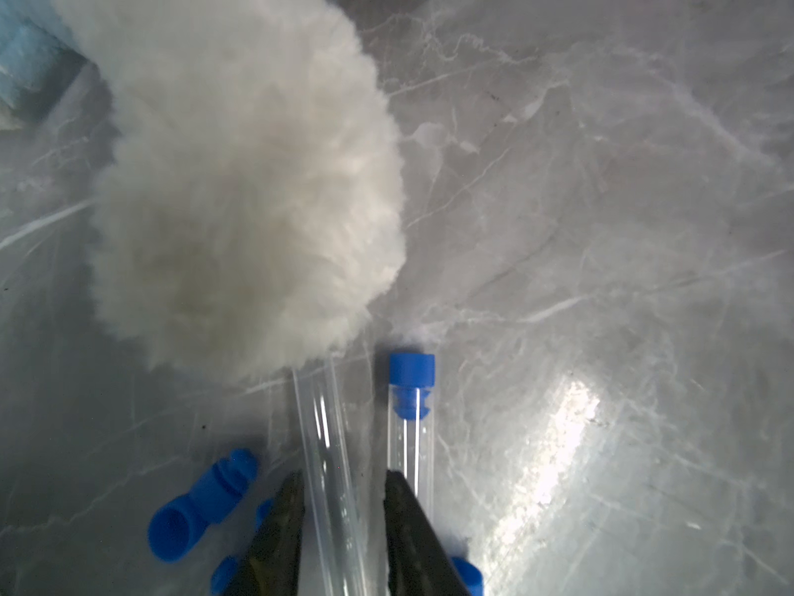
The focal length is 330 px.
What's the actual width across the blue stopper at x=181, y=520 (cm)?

1.4 centimeters

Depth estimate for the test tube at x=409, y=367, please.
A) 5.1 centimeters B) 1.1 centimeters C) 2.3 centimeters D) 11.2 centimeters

D

